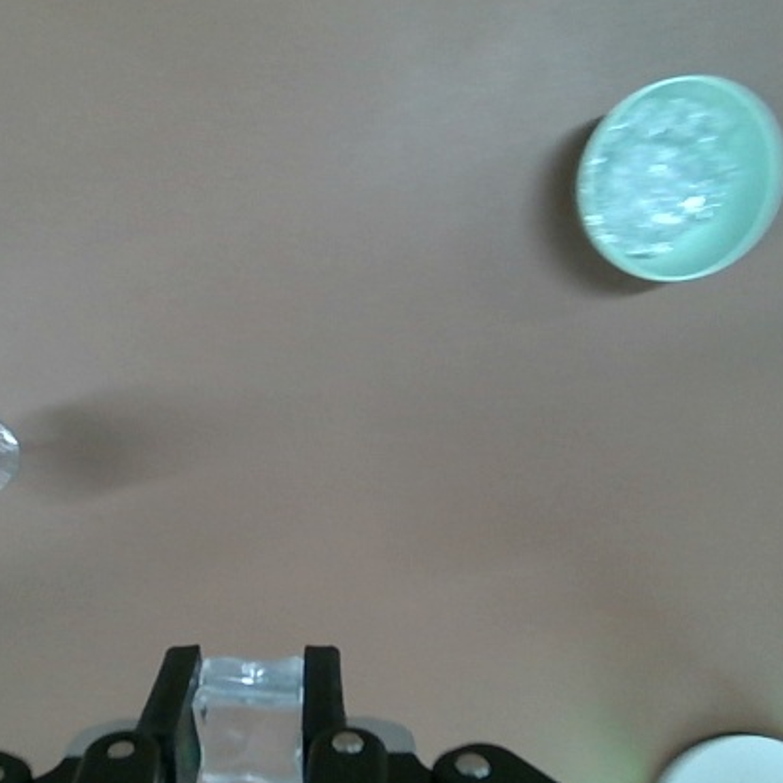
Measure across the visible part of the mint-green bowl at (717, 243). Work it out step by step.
Real size ≈ 13.6 cm
Opposite edges: (681, 76), (681, 280)
Size in pixels = 280 − 76 = 204 px
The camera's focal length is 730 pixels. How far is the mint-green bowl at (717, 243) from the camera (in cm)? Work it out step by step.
Depth = focal length × real size ÷ size in pixels = 730 × 13.6 ÷ 204 = 48.7 cm
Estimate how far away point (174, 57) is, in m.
0.53
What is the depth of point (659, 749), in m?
0.65
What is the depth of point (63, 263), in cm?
56.2
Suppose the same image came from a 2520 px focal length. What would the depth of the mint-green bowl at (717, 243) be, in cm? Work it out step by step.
Depth = focal length × real size ÷ size in pixels = 2520 × 13.6 ÷ 204 = 168.0 cm
